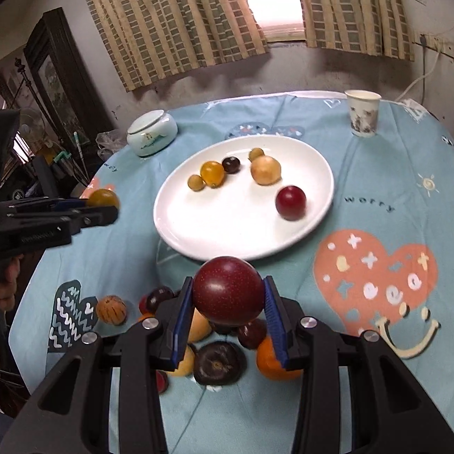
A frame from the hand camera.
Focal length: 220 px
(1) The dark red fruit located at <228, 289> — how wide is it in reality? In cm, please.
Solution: 3.6 centimeters
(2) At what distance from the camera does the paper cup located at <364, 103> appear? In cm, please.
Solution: 27.2 centimeters
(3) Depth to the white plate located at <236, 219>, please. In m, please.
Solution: 0.283 meters
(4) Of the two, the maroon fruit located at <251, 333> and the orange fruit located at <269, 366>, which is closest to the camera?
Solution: the orange fruit
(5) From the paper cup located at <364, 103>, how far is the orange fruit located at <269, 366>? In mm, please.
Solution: 407 millimeters
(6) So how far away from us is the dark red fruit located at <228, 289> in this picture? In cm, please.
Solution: 9.6 centimeters
